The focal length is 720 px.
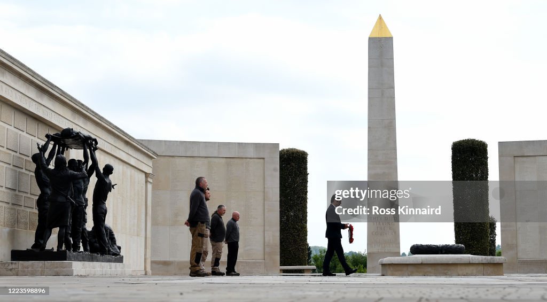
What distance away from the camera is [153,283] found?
22.4 ft

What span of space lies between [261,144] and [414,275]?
9.22m

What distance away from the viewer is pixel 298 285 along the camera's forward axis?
6641mm

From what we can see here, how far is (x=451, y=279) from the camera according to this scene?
956cm

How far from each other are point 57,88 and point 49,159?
2193 mm

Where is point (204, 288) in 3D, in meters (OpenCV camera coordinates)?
(-0.56, 1.12, 5.84)

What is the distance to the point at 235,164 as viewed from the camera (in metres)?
24.1

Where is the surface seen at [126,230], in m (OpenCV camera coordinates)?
(-3.96, 2.14, 19.27)

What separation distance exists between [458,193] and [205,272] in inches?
648

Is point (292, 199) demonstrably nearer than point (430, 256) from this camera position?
No

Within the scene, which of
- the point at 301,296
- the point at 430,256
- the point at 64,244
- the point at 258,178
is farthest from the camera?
the point at 258,178

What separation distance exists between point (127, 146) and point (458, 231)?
1234 centimetres

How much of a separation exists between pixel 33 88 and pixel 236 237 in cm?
474

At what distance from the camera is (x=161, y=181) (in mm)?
23500

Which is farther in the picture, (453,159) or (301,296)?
(453,159)

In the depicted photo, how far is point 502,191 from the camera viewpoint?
24688 millimetres

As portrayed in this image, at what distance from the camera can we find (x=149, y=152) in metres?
21.4

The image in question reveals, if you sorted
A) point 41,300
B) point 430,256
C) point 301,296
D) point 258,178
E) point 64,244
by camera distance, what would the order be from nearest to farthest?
1. point 41,300
2. point 301,296
3. point 64,244
4. point 430,256
5. point 258,178

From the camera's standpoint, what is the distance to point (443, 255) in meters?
16.9

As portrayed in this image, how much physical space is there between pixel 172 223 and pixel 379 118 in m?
7.52

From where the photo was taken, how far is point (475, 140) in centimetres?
2566

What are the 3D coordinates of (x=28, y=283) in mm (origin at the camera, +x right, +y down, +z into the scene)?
(-2365, 1279, 6914)

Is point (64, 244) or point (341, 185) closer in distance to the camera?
point (64, 244)
